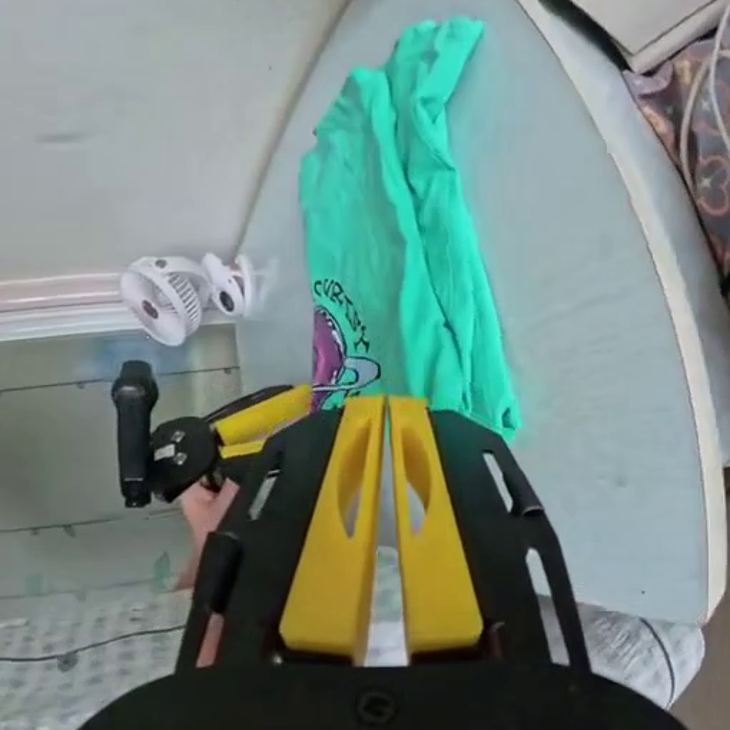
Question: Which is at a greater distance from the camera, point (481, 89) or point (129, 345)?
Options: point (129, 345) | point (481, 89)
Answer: point (129, 345)

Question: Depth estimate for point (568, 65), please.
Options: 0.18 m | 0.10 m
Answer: 0.18 m

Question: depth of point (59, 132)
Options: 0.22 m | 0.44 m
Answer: 0.44 m

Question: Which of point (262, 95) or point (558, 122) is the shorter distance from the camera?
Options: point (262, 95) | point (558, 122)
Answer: point (558, 122)

